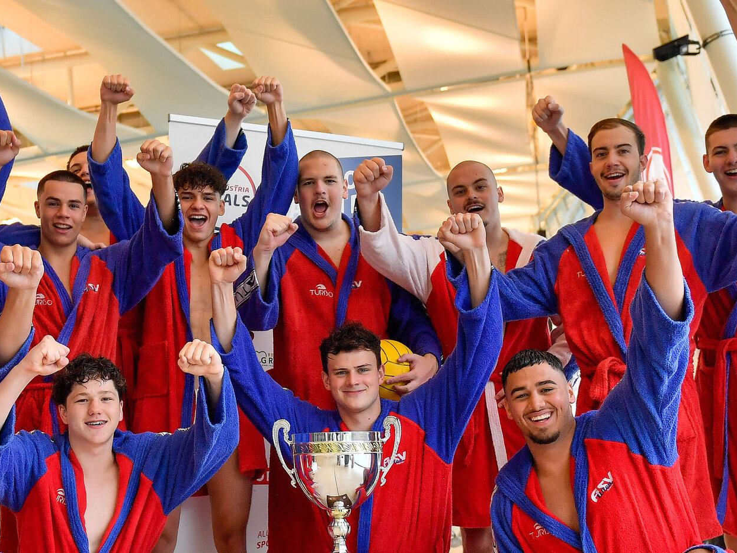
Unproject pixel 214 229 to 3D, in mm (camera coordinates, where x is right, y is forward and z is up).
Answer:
(-703, 4457, 213)

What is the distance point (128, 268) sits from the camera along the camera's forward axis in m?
4.14

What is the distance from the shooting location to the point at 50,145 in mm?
15293

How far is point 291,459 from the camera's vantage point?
3.61m

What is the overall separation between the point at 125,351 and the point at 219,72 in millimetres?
13285

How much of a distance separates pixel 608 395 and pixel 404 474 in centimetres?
77

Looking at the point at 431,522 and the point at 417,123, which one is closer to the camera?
the point at 431,522

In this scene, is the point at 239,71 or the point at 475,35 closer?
the point at 475,35

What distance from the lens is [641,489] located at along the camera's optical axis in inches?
131

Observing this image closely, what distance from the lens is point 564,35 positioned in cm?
1228

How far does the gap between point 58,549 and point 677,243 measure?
2560 mm

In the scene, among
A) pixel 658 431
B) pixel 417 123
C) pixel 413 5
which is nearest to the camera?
pixel 658 431

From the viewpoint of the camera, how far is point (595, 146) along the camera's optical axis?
4161mm

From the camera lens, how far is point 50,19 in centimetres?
1079

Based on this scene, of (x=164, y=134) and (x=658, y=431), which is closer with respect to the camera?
(x=658, y=431)

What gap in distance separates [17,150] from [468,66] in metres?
9.89

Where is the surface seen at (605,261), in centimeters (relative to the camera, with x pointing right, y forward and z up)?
(91, 393, 6)

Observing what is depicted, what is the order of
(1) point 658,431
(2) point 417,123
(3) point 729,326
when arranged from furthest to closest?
(2) point 417,123 → (3) point 729,326 → (1) point 658,431

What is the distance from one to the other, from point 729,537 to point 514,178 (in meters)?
17.0

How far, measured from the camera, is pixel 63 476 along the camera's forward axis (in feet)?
10.9

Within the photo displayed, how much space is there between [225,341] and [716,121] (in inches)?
88.7

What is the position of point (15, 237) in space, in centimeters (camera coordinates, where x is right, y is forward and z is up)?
(-168, 456, 19)

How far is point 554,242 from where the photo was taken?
413 centimetres
